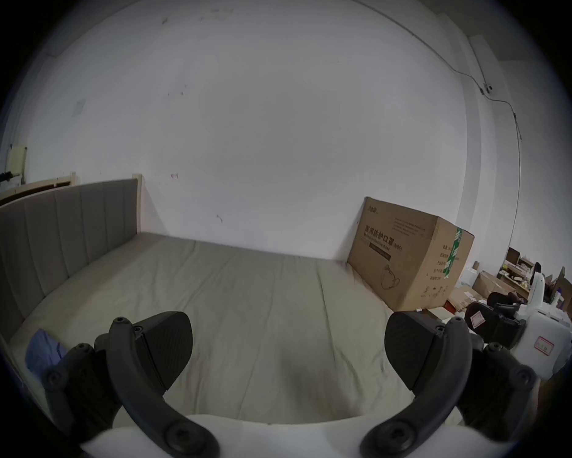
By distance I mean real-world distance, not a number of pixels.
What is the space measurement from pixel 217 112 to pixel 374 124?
1.040 m

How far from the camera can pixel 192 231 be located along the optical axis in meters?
1.023

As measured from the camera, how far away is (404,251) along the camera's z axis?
727mm

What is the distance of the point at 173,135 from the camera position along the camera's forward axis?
841 millimetres

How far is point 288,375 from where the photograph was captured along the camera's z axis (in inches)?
13.44

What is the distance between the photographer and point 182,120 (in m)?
0.822

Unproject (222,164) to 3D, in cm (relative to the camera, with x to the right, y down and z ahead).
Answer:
(-37.8, -38.4, 94.7)

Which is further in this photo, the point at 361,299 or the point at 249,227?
the point at 249,227

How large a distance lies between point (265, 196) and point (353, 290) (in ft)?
2.403

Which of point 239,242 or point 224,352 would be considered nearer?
point 224,352

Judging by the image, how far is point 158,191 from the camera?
3.003 feet

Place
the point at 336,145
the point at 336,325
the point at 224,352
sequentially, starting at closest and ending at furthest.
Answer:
the point at 224,352
the point at 336,325
the point at 336,145

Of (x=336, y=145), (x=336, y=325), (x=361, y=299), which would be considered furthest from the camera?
(x=336, y=145)

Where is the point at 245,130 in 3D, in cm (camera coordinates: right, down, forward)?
(-24.2, -58.6, 91.0)

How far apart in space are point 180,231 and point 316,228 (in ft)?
2.980

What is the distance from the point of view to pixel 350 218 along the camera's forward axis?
1162mm

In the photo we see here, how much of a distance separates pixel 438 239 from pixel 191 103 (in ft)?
5.023

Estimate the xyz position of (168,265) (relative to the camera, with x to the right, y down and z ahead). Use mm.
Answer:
(-539, 166, 674)

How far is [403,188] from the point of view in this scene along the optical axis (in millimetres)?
1140

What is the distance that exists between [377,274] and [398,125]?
1.106m

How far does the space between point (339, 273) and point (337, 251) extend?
9.45 inches

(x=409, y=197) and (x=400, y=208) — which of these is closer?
(x=400, y=208)

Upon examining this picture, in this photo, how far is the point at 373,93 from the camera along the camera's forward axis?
90.8cm
